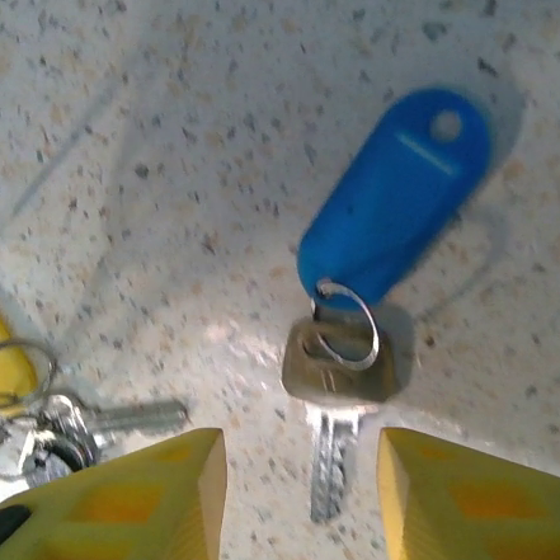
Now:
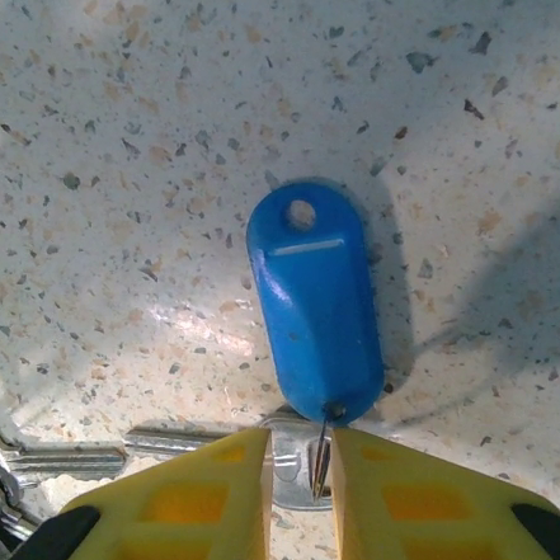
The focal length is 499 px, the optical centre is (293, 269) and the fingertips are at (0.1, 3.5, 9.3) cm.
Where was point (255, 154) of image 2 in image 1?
[296, 128]
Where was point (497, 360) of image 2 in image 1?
[534, 306]
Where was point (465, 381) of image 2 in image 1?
[504, 330]
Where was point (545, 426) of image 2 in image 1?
out of view
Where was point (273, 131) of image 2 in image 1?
[310, 107]
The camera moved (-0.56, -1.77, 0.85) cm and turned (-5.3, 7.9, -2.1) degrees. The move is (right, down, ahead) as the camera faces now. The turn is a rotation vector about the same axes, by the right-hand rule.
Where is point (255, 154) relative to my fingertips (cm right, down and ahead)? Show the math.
Same point in image 1: (296, 128)
Lens distortion: small
With the camera's turn undone = (296, 128) rotated by (5.3, -7.9, 2.1) degrees = (232, 74)
Disparity in y = 74 - 154 = -80 px
Pixels from centre = 74 - 269 = -195 px
Depth = (focal length * move down - pixels from centre * move ahead) / disparity = (499 * (-1.77) - (-195) * 0.85) / (-80) = (-883.23 - (-165.75)) / (-80) = -717.48 / (-80) = 9.0 cm
Right of the camera = (x - centre x) * depth / focal length = (255 - 293) * 9.0 / 499 = -0.7 cm
Down from the camera = (y - centre y) * depth / focal length = (154 - 269) * 9.0 / 499 = -2.1 cm
From the fingertips = (right, down, depth) - fingertips = (-0.7, -2.1, 9.0) - (0.1, 3.5, 9.3) = (-0.8, -5.6, -0.3) cm
Between the fingers? no
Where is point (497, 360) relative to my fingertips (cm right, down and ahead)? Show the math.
Same point in image 1: (534, 306)
Lens distortion: small
With the camera's turn undone = (534, 306) rotated by (5.3, -7.9, 2.1) degrees = (453, 266)
Disparity in y = 266 - 360 = -94 px
Pixels from centre = 266 - 269 = -3 px
Depth = (focal length * move down - pixels from centre * move ahead) / disparity = (499 * (-1.77) - (-3) * 0.85) / (-94) = (-883.23 - (-2.55)) / (-94) = -880.68 / (-94) = 9.4 cm
Right of the camera = (x - centre x) * depth / focal length = (497 - 293) * 9.4 / 499 = 3.8 cm
Down from the camera = (y - centre y) * depth / focal length = (360 - 269) * 9.4 / 499 = 1.7 cm
From the fingertips = (right, down, depth) - fingertips = (3.8, 1.7, 9.4) - (0.1, 3.5, 9.3) = (3.7, -1.8, 0.1) cm
Between the fingers? maybe
